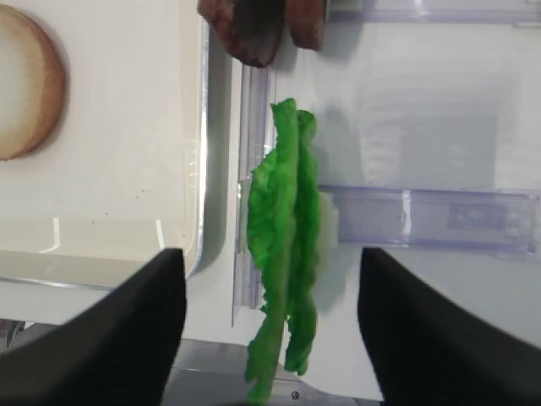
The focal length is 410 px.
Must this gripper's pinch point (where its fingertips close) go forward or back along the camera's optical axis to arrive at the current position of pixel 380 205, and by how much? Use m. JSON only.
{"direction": "forward", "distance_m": 0.120}

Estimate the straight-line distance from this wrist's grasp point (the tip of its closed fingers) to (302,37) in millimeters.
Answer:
103

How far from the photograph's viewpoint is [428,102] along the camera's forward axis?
23.4 centimetres

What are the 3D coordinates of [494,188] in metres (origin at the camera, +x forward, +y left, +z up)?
(0.235, -0.125, 0.001)

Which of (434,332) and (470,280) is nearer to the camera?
(434,332)

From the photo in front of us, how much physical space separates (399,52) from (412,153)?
5.7cm

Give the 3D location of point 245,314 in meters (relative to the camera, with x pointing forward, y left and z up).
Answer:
(0.263, 0.017, -0.079)

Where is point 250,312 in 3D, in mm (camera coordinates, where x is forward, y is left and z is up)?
(263, 14, -78)

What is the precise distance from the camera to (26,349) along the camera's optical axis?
2.69 inches

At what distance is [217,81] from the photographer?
246 mm

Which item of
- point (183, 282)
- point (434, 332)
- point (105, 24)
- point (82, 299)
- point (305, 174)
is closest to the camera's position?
point (434, 332)

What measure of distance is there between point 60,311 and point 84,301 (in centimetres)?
1.9

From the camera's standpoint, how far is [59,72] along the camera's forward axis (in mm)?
246

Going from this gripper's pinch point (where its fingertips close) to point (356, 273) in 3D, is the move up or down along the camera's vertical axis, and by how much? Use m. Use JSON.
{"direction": "down", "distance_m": 0.025}

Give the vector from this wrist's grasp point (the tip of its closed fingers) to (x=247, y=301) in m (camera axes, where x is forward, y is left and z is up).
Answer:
(0.139, 0.016, -0.045)

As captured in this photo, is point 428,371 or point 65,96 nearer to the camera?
point 428,371

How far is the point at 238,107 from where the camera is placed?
0.248m

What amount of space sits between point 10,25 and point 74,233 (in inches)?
5.00

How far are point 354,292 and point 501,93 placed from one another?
0.458ft

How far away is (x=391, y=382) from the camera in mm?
96

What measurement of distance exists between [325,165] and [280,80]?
0.057 meters

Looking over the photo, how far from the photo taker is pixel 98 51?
25.0 centimetres

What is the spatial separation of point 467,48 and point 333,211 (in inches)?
4.71

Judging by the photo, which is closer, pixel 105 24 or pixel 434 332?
pixel 434 332

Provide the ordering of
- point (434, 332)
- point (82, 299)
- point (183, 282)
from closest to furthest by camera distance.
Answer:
point (434, 332), point (183, 282), point (82, 299)

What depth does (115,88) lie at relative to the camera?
252 millimetres

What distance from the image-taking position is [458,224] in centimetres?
23.9
